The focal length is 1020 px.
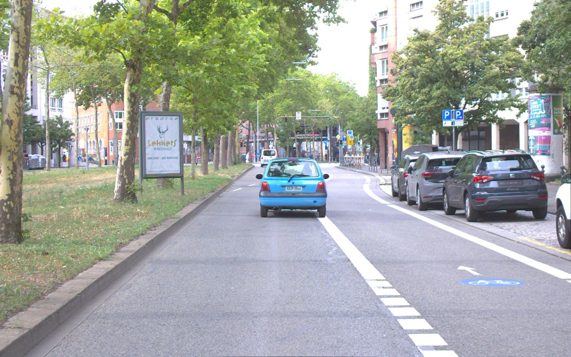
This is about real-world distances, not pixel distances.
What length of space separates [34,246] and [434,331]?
6.52m

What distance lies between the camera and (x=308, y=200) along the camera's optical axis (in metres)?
23.0

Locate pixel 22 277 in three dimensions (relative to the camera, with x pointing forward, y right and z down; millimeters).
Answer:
(10486, -2688, 1048)

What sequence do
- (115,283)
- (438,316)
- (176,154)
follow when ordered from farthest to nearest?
(176,154), (115,283), (438,316)

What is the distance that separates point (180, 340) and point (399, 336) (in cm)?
183

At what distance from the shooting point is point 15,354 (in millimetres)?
7149

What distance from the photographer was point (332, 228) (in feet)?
67.2

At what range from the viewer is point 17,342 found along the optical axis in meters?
7.39

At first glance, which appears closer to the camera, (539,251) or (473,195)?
(539,251)

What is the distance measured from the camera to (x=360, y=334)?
8.54 meters

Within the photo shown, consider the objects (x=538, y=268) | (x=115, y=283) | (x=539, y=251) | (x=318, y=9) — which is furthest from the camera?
(x=318, y=9)

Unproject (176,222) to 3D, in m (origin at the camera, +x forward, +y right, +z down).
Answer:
(19.66, -2.06, 0.90)

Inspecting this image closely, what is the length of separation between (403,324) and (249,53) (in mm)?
36739

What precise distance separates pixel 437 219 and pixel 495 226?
273cm

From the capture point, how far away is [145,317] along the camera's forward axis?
30.5ft

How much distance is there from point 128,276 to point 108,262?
0.43 metres

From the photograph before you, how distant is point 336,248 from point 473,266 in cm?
309

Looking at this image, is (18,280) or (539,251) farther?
(539,251)

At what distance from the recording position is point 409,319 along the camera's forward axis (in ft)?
30.2

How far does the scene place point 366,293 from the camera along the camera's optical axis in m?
11.0

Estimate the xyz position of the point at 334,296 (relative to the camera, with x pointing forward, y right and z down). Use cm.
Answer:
(1071, 54, 127)

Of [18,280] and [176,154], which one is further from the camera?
[176,154]

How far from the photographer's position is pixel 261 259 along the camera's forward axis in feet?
46.8
